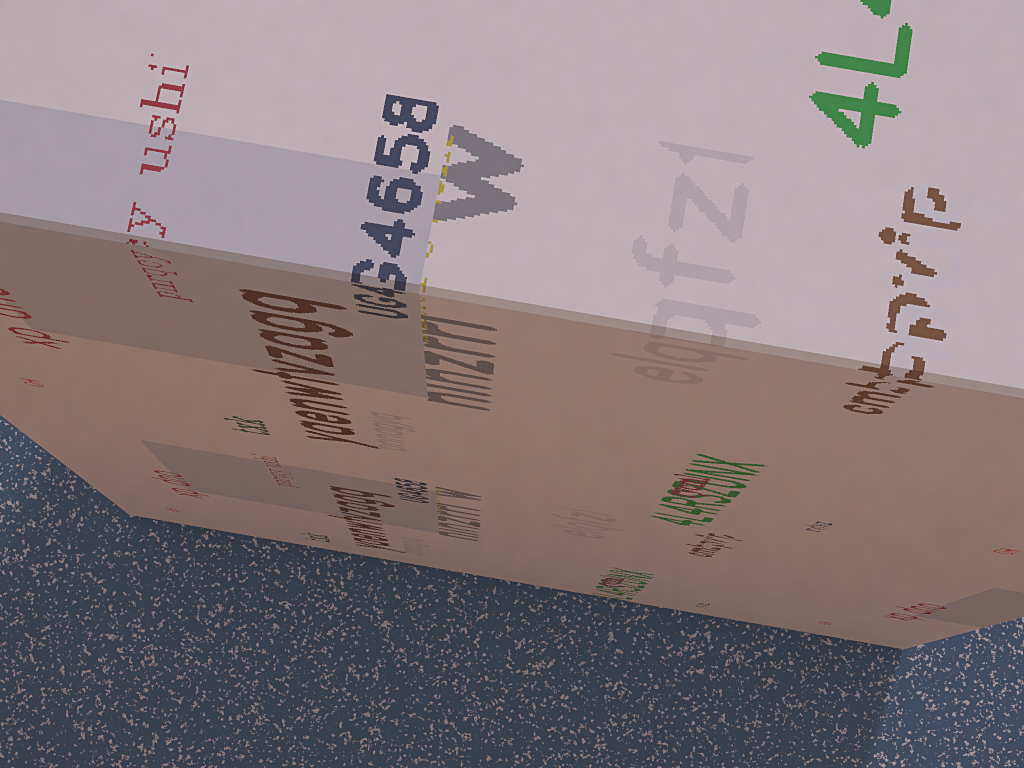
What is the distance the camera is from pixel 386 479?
13.72 inches

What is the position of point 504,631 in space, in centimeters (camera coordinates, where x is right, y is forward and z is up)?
(-0.2, 48.8, -6.1)

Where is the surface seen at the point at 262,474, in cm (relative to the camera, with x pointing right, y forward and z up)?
(-4.7, 37.1, -1.7)

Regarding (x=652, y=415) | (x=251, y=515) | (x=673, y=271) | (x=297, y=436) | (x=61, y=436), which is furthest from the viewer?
(x=251, y=515)

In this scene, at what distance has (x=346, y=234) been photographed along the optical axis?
0.678 ft

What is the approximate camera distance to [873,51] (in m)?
0.212

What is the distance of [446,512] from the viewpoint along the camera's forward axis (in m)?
0.379

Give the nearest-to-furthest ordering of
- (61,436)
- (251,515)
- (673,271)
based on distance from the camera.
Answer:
(673,271) < (61,436) < (251,515)

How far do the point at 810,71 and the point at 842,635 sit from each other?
290 mm

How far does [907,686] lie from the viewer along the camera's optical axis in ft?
1.600

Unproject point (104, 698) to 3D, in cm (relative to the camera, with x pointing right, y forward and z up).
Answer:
(-9.9, 48.2, -7.7)

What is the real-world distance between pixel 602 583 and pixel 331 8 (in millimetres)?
265

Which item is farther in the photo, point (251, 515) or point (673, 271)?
point (251, 515)

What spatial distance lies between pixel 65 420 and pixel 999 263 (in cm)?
18.9

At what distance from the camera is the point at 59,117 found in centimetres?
20.8

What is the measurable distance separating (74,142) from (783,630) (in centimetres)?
31.6

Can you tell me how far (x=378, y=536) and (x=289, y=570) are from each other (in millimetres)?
55

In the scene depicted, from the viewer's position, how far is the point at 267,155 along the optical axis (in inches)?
8.19

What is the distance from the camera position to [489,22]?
8.33 inches

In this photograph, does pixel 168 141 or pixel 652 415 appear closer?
pixel 168 141

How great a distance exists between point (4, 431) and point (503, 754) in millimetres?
148

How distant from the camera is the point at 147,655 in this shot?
484 millimetres

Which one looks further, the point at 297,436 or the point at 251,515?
the point at 251,515
